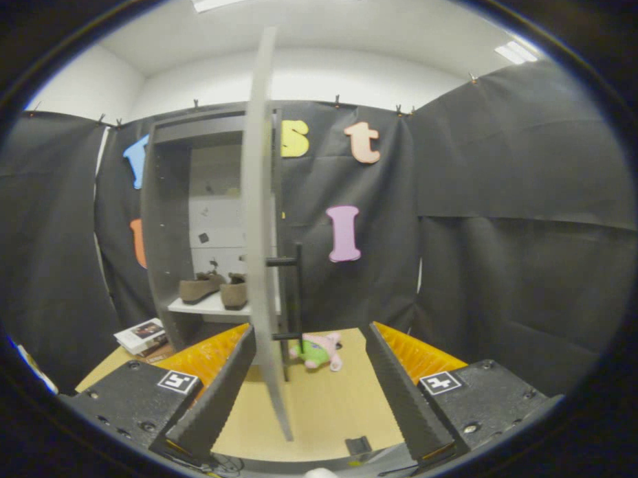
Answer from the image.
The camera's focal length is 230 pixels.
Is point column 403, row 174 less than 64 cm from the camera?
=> No
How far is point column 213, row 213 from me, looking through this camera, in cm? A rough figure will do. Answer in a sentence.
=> Point column 213, row 213 is at a depth of 80 cm.
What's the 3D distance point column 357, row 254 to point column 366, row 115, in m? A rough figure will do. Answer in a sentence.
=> The vector from point column 357, row 254 to point column 366, row 115 has a length of 0.95 m.
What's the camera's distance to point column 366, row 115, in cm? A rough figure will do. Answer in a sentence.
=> Measured from the camera, point column 366, row 115 is 114 cm away.
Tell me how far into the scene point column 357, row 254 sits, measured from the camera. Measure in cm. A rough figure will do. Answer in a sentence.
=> The camera sees point column 357, row 254 at a depth of 120 cm.
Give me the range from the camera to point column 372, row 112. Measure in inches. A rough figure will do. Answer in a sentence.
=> Point column 372, row 112 has a depth from the camera of 45 in.
